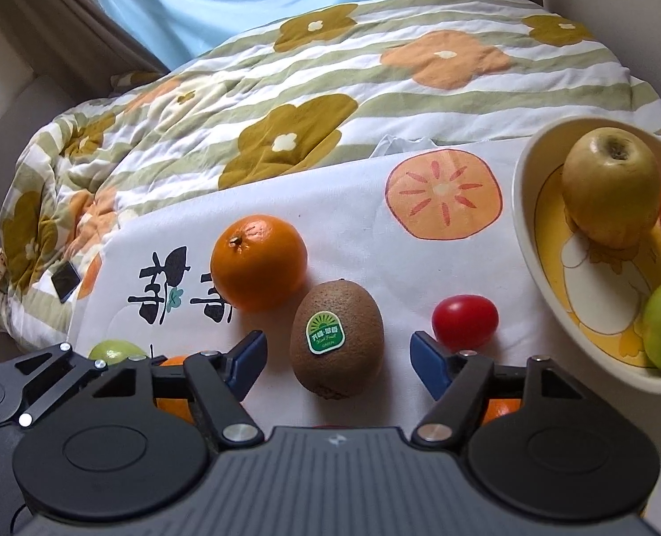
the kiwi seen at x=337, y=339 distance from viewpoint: 15.3 cm.
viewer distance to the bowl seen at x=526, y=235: 15.0 cm.
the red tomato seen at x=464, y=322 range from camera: 15.4 cm.
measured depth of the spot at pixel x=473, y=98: 51.1 cm.
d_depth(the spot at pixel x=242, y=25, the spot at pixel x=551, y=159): 93.3 cm.
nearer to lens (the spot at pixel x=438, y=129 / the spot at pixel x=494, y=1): The spot at pixel x=438, y=129.
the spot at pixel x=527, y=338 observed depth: 15.8 cm.
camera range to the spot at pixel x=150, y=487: 3.8 cm.
